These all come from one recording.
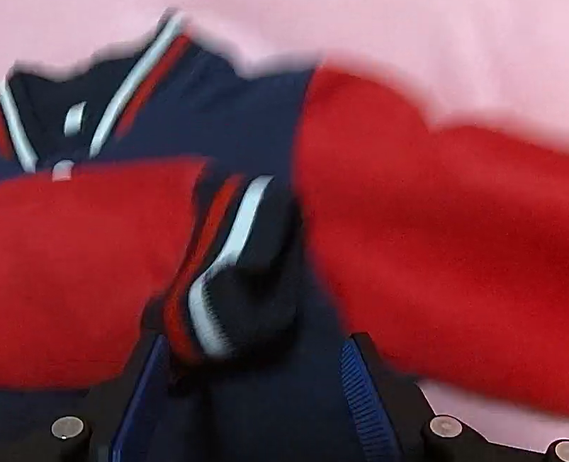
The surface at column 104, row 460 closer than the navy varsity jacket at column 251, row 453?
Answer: yes
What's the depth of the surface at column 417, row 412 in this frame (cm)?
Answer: 9
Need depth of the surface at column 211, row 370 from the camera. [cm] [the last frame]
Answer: 16
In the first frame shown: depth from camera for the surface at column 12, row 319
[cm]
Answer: 18
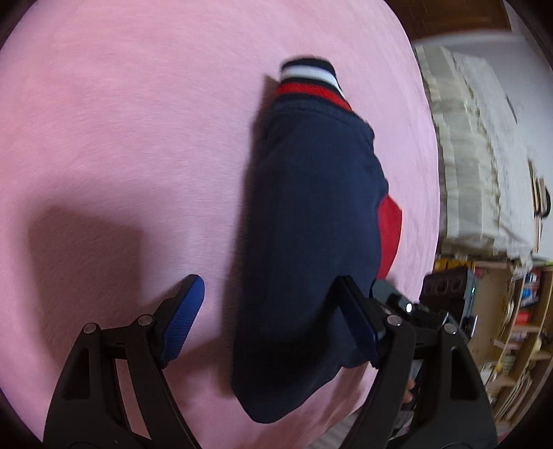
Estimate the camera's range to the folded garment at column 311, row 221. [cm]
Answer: 12
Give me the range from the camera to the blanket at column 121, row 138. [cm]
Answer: 8
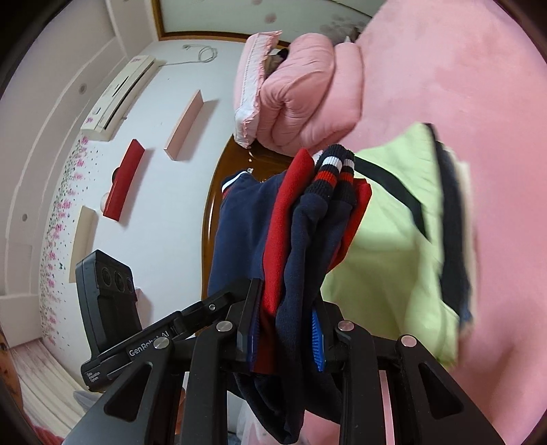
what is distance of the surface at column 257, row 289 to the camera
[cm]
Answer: 9
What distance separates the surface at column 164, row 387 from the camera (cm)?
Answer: 4
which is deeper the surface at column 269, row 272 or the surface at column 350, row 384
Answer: surface at column 269, row 272
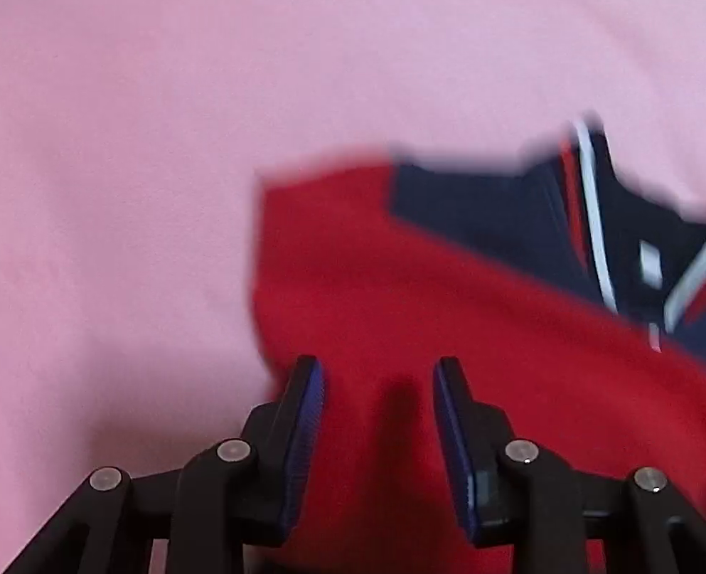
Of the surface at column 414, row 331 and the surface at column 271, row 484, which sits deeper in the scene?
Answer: surface at column 414, row 331
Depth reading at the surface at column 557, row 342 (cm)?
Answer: 17
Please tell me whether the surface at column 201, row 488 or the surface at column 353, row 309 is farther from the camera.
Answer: surface at column 353, row 309
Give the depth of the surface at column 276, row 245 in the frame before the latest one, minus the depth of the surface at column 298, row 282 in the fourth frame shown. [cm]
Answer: -7
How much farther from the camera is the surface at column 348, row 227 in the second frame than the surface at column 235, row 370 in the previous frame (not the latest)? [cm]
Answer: 6
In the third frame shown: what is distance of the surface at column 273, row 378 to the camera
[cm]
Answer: 9
